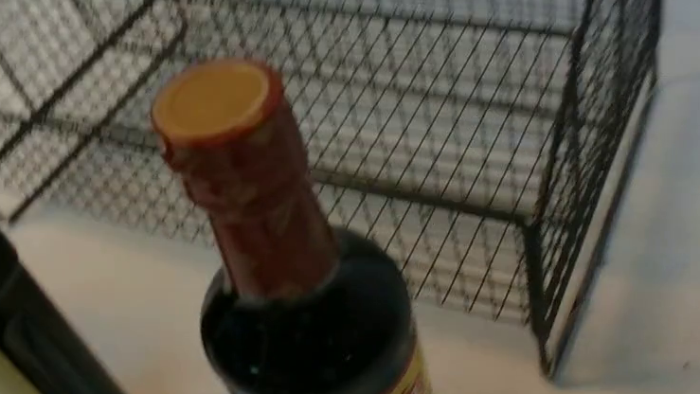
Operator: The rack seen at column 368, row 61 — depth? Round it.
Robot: ~60 centimeters
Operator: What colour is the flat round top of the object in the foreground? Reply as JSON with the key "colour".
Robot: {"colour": "orange"}
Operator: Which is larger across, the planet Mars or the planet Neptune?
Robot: Neptune is larger across than Mars.
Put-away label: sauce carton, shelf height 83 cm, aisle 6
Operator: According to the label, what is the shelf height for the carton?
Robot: 83 cm
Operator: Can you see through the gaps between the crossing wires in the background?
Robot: Yes, you can
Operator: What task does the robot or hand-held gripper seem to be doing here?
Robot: Probably handling a bottle near a wire basket
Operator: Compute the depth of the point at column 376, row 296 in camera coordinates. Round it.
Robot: ~24 centimeters
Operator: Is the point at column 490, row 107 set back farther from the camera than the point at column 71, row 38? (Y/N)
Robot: N
